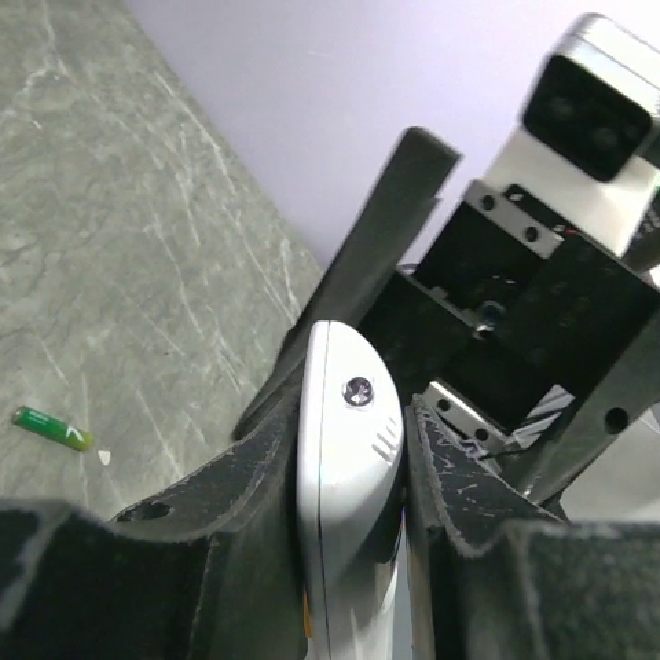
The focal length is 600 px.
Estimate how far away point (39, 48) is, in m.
0.488
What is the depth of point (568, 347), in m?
0.217
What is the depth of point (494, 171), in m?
0.219
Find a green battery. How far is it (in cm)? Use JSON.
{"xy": [59, 432], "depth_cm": 33.3}
